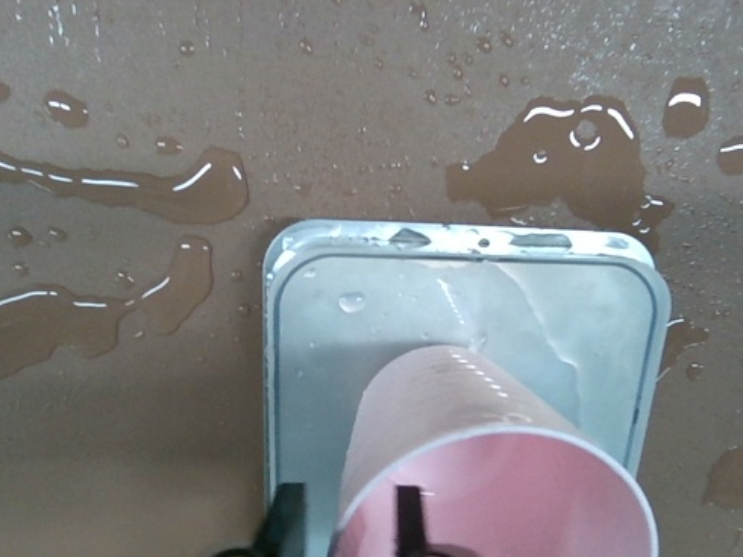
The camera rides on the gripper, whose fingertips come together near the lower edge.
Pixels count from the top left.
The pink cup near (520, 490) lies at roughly 8.3 inches from the camera.
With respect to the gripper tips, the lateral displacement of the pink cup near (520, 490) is 2.3 inches right.
